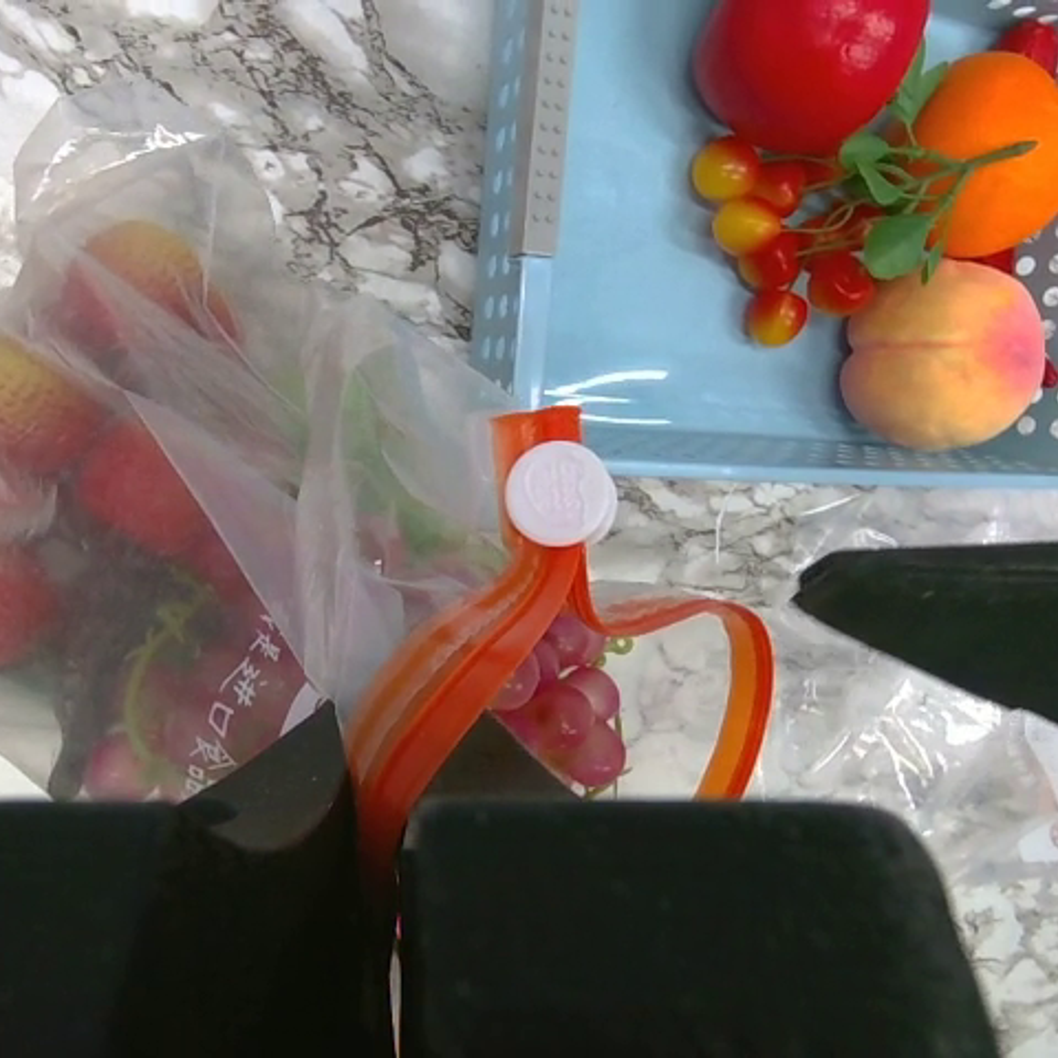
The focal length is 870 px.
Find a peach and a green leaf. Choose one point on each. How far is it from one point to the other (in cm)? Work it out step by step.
Peach: at (942, 373), depth ≈ 34.7 cm
Green leaf: at (898, 236), depth ≈ 32.6 cm
Offset across the image ≈ 5.6 cm
Depth offset = 34.7 − 32.6 = 2.1 cm
Total distance = √(offset across the image² + depth offset²) = √(5.6² + 2.1²) = 6.0 cm
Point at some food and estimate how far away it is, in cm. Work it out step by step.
Location: (794, 76)
Opposite edges: (695, 78), (902, 78)
Size in pixels = 902 − 695 = 207 px
Actual size ≈ 7.2 cm
Distance = focal length × actual size ÷ size in pixels = 870 × 7.2 ÷ 207 = 30.3 cm
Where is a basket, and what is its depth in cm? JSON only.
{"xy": [609, 303], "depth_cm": 35.8}
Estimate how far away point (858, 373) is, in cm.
37.6
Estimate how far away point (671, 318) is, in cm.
36.9
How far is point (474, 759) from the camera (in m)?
0.09
